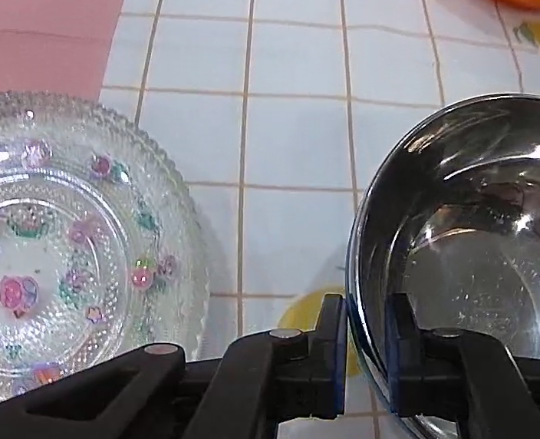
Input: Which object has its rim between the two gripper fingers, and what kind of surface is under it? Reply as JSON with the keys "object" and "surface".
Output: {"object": "shiny metal bowl", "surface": "white cloth with a grid pattern"}
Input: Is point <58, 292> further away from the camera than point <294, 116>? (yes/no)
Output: No.
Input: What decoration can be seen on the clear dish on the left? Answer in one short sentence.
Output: It has small pink flowers and green leaves on it.
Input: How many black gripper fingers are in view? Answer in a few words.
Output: Two black fingers.
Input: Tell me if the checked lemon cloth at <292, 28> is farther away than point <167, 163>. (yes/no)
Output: Yes.
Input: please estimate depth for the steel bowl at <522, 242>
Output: 19.7 cm.
